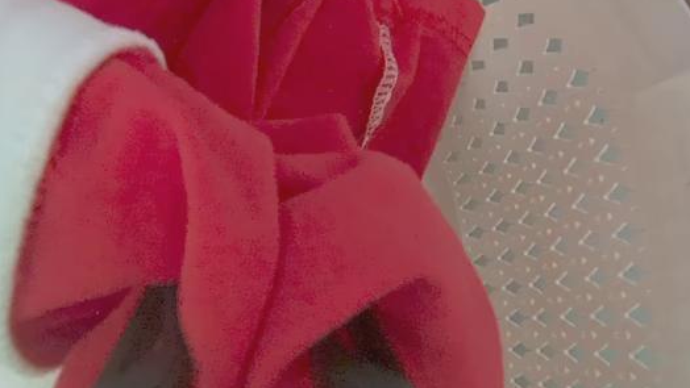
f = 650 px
depth at the basket seen at (587, 133): 20cm.
depth at the point at (609, 272): 20cm.
depth at the point at (528, 126): 21cm.
depth at the point at (485, 184): 24cm.
